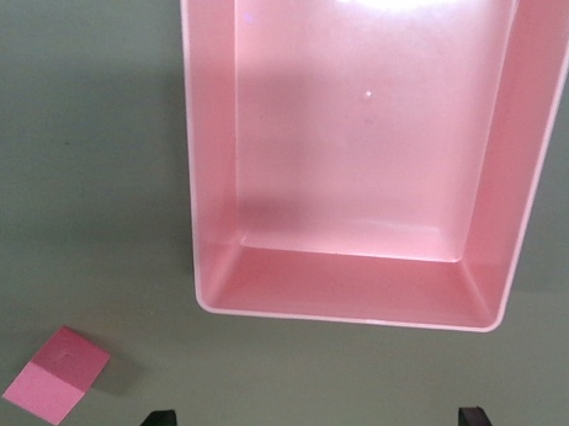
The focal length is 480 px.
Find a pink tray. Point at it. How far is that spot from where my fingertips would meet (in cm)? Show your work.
Where the fingertips would meet: at (318, 415), depth ≈ 16.4 cm
Pink tray: at (373, 86), depth ≈ 39.7 cm
Ahead = object depth - fingertip depth = 39.7 - 16.4 = 23.3 cm
Right of the fingertips ≈ 3.1 cm
Down from the fingertips ≈ -18.9 cm
Distance = √(ahead² + right² + down²) = √(23.3² + 3.1² + (-18.9)²) = 30.2 cm
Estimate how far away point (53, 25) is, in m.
0.379
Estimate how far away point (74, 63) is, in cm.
39.1
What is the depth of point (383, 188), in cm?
43.4
